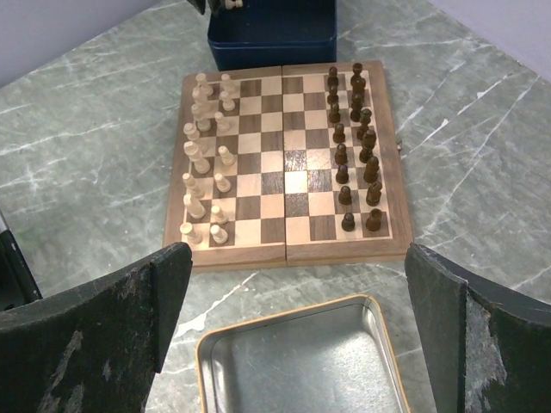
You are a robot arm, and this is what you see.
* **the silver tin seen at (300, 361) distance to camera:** 390 mm
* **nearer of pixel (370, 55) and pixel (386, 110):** Pixel (386, 110)
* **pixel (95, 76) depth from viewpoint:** 612 mm
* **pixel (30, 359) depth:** 70 mm
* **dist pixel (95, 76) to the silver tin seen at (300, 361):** 529 mm
